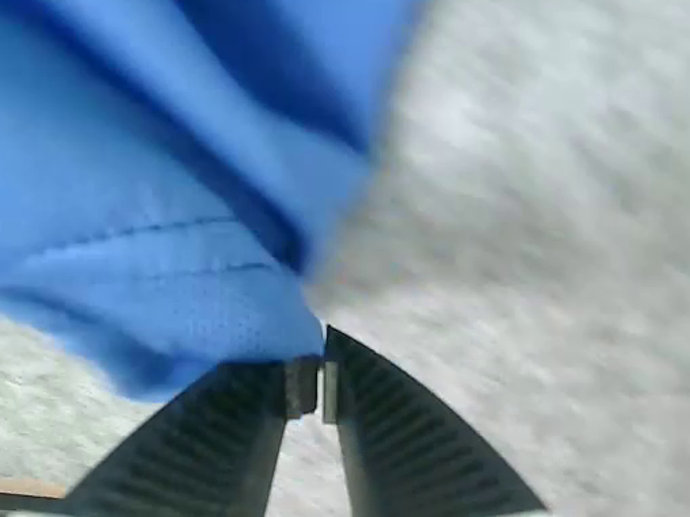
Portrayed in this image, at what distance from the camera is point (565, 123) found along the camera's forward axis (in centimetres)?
11.9

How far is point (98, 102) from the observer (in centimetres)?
12.0

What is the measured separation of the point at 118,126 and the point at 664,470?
0.568 ft

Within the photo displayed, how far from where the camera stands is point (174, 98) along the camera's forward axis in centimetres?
12.0

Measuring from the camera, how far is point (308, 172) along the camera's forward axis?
0.126 metres

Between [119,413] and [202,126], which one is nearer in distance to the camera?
[202,126]

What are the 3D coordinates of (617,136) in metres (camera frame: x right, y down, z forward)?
(0.054, -0.024, 0.119)

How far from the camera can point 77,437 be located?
21.2 cm

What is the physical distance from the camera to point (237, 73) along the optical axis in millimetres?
117

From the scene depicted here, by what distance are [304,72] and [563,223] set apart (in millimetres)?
65

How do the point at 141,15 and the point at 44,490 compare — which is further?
the point at 44,490

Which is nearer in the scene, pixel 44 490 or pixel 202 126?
pixel 202 126

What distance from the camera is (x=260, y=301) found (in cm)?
13.3

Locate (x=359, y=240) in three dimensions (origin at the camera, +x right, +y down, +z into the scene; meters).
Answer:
(0.004, -0.004, 0.144)

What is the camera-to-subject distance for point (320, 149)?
0.123 m

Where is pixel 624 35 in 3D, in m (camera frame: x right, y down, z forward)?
(0.049, -0.040, 0.106)

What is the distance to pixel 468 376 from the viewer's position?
0.548ft

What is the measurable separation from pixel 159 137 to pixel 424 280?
69 millimetres

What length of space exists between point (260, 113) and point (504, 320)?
0.079 metres

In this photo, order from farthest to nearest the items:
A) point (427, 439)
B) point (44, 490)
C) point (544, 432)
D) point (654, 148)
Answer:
1. point (44, 490)
2. point (544, 432)
3. point (654, 148)
4. point (427, 439)

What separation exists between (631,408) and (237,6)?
0.461 feet

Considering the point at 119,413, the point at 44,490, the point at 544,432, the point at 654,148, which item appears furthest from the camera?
the point at 44,490

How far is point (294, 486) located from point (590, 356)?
4.35 inches
